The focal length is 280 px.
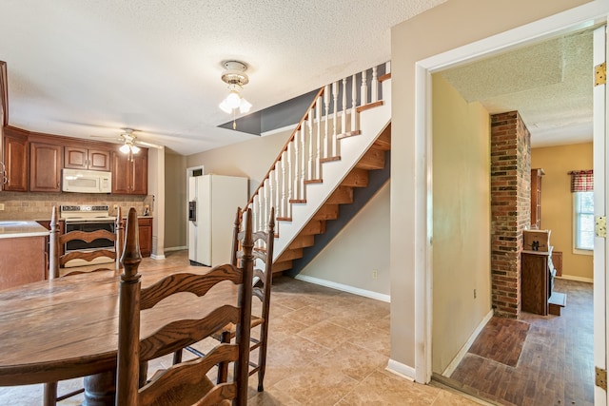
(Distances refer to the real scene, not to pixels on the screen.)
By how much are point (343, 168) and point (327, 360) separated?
172 cm

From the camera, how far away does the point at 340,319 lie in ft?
9.90

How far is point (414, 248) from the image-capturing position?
188cm

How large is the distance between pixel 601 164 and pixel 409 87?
1093 mm

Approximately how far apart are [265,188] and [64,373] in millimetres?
3118

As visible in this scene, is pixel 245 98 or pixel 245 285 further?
pixel 245 98

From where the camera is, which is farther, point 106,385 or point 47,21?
point 47,21

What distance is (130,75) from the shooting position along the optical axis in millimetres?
2715

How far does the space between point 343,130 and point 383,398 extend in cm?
222

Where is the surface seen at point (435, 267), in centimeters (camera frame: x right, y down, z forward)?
(97, 48, 208)

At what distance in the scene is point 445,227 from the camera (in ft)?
7.41

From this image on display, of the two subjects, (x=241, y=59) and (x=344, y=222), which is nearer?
(x=241, y=59)

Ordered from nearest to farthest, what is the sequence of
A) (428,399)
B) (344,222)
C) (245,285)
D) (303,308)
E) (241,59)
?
(245,285)
(428,399)
(241,59)
(303,308)
(344,222)

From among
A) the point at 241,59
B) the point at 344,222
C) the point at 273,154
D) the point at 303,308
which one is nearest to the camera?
the point at 241,59

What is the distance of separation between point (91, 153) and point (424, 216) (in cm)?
614

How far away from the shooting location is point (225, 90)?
3119mm

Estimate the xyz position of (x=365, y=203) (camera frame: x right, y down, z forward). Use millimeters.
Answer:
(813, 0, 3732)

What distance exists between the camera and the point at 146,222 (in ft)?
19.1

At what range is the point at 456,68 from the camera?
6.59 feet

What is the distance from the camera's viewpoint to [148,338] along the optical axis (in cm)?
73

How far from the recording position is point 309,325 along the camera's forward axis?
2.85 m

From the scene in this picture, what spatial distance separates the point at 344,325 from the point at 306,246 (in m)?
1.55

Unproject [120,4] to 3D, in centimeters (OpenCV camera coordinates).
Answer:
(-114, -124, 175)
